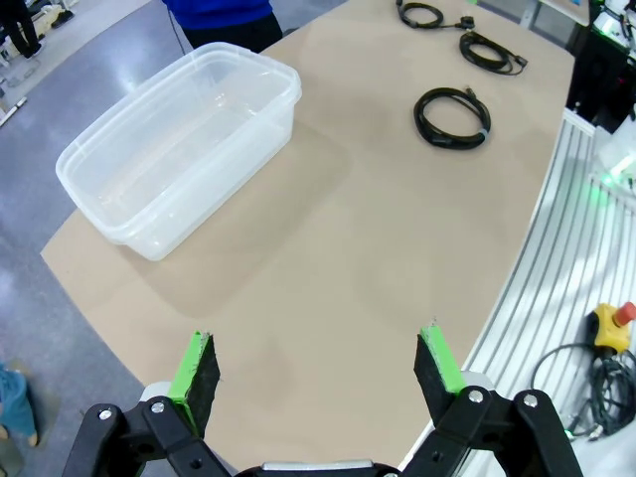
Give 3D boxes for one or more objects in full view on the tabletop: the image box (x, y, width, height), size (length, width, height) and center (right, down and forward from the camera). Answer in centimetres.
- clear plastic bin: [56, 43, 245, 217], [32.8, 22.1, 11.7], [-19.4, -13.5, 47.8] cm

